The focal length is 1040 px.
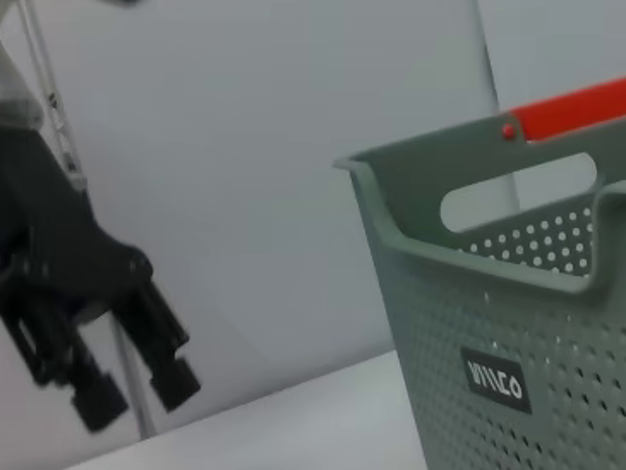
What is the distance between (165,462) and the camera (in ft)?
2.543

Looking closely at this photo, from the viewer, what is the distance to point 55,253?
492mm

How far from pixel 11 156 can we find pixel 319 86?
0.391 metres

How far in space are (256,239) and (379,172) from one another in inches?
10.81

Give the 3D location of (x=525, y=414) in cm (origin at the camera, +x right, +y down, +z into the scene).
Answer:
(8.8, 7.5, 43.2)

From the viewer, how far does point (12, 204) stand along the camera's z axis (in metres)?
0.495

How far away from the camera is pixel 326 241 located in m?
0.877

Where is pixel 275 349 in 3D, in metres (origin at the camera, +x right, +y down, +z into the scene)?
(-0.031, 0.095, 0.876)

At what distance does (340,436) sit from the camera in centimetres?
73.4

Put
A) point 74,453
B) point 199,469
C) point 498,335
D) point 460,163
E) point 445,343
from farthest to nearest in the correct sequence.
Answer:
point 74,453
point 199,469
point 460,163
point 445,343
point 498,335

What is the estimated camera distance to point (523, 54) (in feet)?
2.761

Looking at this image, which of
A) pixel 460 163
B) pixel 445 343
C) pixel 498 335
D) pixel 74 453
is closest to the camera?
pixel 498 335

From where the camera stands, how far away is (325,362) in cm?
88.9

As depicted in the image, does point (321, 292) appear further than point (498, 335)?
Yes

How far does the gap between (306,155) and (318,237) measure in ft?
0.231

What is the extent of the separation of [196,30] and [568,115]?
12.60 inches

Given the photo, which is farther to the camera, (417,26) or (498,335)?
(417,26)

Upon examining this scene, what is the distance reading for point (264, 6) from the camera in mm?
835

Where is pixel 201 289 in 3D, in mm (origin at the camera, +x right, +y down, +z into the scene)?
(-89, 43, 852)

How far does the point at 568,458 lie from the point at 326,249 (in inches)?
19.08

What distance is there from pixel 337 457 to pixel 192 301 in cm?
21.0

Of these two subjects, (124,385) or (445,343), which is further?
(124,385)

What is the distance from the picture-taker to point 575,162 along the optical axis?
85.9cm
